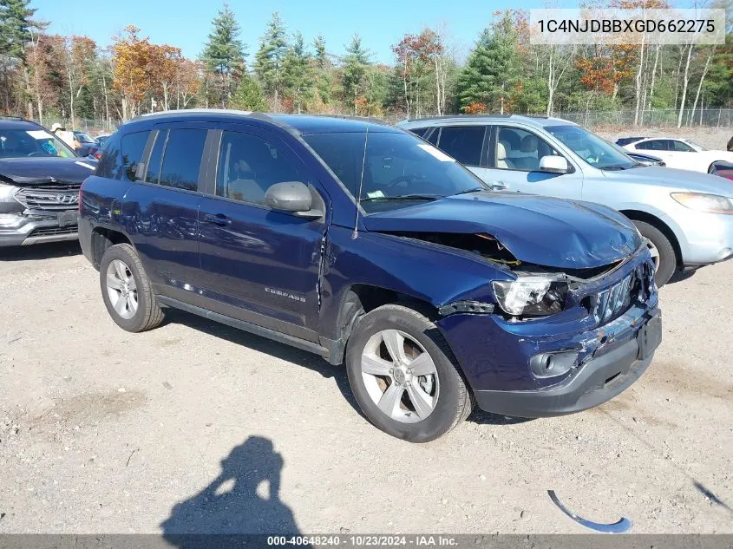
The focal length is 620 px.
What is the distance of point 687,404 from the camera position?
4102mm

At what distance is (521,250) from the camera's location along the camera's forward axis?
3174mm

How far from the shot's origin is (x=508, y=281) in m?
3.09

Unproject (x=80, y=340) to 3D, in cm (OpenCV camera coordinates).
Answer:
(-252, 58, 542)

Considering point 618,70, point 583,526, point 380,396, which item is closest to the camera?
point 583,526

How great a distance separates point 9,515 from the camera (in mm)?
3010

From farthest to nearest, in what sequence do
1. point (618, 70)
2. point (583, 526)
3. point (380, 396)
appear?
point (618, 70) > point (380, 396) > point (583, 526)

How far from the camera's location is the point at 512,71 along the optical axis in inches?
1935

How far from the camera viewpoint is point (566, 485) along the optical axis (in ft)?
10.6

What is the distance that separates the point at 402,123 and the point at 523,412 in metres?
5.87

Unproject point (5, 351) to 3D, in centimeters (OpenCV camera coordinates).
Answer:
(-301, 64, 514)

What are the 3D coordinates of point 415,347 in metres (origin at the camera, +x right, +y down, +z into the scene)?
(0.28, 0.42, 3.55)

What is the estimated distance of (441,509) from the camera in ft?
9.95

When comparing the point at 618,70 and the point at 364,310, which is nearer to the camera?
the point at 364,310

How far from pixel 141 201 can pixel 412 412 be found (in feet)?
9.66

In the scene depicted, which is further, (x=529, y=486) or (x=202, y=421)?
(x=202, y=421)

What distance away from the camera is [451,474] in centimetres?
333

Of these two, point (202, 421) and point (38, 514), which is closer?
point (38, 514)

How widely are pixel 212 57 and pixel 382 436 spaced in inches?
2747

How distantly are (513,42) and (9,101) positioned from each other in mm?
52823

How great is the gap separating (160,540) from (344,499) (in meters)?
0.89

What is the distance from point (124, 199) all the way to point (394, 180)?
249 cm

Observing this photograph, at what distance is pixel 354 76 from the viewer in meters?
46.0
